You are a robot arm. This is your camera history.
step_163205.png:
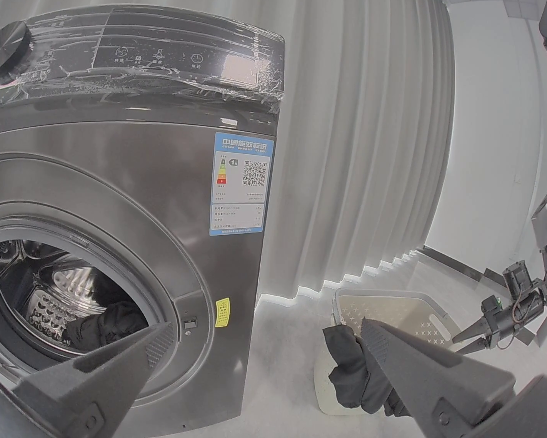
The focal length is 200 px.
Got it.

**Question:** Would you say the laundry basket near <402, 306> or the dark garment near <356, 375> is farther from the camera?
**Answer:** laundry basket

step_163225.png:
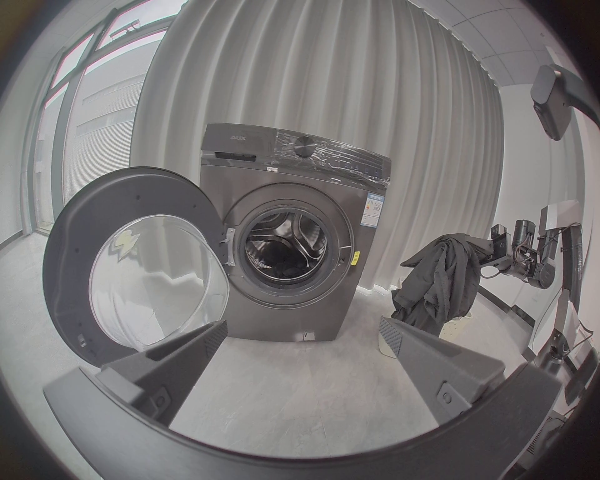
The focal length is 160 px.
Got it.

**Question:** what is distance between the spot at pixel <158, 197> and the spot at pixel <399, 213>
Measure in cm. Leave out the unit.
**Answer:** 120

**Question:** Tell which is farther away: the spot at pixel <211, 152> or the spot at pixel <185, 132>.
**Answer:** spot at pixel <185, 132>

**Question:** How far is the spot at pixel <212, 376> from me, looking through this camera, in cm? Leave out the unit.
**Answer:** 45

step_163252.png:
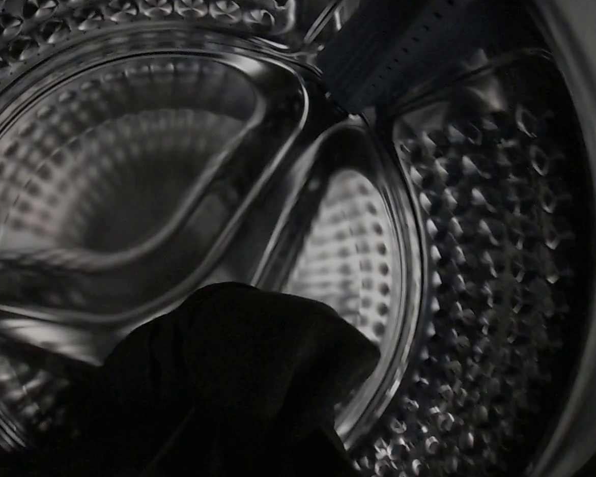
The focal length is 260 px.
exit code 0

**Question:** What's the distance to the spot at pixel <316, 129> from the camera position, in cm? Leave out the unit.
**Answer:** 23

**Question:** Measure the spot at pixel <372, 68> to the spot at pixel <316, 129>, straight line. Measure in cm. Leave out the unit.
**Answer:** 7

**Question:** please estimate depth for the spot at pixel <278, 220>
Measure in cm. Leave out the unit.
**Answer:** 21

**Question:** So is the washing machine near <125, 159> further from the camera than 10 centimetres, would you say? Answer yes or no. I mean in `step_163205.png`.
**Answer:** Yes

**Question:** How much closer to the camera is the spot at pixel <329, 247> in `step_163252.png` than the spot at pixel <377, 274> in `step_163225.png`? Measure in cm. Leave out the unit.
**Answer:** 90

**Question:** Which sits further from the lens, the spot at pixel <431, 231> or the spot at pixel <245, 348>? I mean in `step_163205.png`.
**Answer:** spot at pixel <431, 231>

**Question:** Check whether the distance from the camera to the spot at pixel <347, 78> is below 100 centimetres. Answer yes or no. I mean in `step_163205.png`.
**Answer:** Yes

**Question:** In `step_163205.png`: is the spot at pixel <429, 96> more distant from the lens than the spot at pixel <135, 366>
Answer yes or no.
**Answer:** Yes

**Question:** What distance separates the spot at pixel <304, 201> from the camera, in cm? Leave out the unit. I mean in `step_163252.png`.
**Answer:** 23

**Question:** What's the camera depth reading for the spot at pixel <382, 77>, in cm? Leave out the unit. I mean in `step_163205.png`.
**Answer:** 82

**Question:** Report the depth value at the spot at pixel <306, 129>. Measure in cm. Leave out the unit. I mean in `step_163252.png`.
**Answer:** 23

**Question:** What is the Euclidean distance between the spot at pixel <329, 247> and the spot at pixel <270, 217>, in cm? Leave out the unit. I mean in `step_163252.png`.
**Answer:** 7

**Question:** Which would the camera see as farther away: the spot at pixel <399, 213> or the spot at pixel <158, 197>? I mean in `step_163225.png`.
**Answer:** spot at pixel <399, 213>

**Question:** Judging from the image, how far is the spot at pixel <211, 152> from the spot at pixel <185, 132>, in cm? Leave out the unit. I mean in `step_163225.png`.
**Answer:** 55

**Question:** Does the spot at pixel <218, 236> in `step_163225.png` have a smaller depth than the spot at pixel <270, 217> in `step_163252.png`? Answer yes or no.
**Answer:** No

